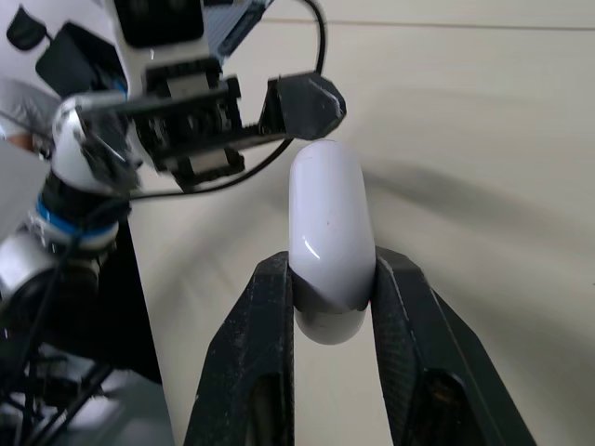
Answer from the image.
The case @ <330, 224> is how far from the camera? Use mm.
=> 84 mm.
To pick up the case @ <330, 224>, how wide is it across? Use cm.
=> 2.0 cm.
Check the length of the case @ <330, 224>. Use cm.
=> 5.8 cm.
